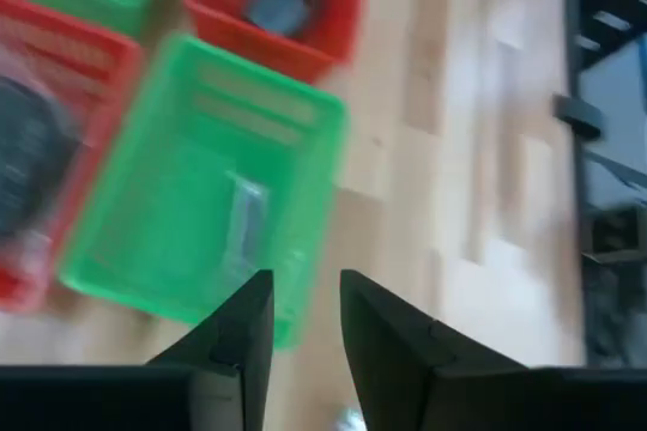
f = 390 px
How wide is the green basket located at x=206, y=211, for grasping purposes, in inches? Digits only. 4.7
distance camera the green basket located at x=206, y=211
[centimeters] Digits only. 25.5
